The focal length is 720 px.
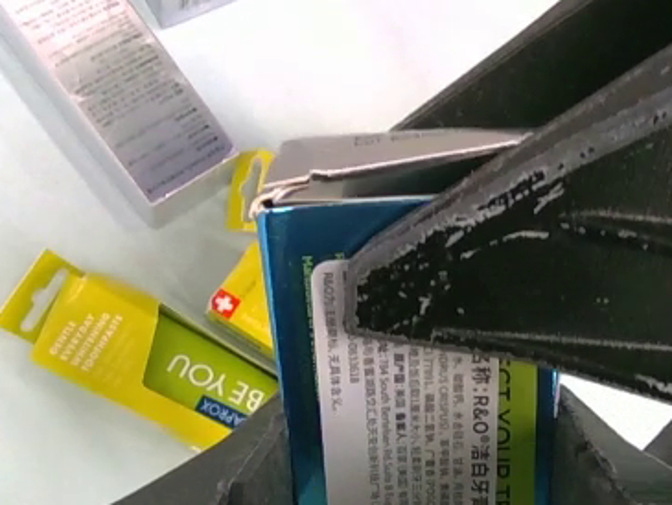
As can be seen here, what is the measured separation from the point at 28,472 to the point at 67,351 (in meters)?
0.059

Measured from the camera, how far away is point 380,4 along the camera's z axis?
1.246 feet

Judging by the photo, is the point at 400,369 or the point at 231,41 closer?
the point at 400,369

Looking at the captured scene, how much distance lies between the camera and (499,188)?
0.095 m

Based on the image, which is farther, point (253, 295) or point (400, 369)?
point (253, 295)

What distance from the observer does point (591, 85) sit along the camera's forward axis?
131 mm

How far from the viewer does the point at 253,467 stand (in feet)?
0.326

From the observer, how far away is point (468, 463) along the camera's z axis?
4.72 inches

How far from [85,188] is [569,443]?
0.898 ft

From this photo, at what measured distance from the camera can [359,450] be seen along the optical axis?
0.120m

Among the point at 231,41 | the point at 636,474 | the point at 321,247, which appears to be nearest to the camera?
the point at 636,474

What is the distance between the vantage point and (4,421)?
308 mm

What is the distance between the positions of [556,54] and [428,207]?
0.154ft

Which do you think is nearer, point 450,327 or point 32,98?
point 450,327

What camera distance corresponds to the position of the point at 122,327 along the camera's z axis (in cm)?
29.6

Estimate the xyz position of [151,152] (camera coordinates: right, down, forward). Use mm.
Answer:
(-72, -39, 305)

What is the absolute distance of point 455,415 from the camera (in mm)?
118

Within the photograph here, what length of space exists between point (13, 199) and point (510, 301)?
276mm

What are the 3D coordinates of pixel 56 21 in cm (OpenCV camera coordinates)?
(-10.8, -9.0, 30.7)

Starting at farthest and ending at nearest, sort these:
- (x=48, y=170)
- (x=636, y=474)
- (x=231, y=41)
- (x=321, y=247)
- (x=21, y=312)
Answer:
(x=231, y=41) → (x=48, y=170) → (x=21, y=312) → (x=321, y=247) → (x=636, y=474)

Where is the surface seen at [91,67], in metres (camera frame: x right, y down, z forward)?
(-0.095, -0.072, 0.307)

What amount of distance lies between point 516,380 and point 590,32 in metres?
0.064
